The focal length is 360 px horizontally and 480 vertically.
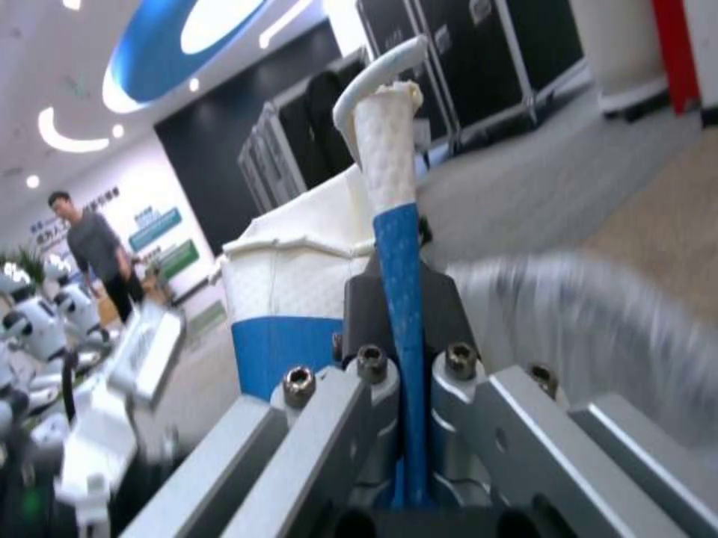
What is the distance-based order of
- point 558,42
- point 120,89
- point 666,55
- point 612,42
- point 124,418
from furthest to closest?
point 120,89 > point 558,42 > point 612,42 > point 666,55 > point 124,418

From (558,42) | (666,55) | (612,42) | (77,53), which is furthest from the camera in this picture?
(77,53)

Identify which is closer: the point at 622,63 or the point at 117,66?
the point at 622,63

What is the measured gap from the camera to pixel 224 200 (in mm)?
5332

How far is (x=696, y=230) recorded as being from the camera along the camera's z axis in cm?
75.6

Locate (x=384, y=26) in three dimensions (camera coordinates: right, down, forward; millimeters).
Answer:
(183, -1350, 2658)

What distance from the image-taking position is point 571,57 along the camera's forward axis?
2365mm

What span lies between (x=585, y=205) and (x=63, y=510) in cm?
131.2

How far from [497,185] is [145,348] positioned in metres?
1.863

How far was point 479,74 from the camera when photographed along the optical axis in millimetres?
2201

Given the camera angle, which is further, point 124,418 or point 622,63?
point 622,63

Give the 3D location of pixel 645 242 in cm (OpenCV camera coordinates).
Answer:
(65.3, -4.8, 81.9)

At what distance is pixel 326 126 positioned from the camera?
141.3 cm

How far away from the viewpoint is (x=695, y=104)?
4.037 ft

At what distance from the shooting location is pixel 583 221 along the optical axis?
1065 millimetres

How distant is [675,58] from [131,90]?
495.4cm

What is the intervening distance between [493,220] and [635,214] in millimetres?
569

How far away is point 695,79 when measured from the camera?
119.0 centimetres

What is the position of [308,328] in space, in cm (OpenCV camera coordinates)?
(-2.3, 2.0, 16.4)

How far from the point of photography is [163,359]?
0.608 feet

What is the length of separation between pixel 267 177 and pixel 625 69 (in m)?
1.532

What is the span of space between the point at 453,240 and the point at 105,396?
149.0 centimetres

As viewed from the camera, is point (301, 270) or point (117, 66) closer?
point (301, 270)
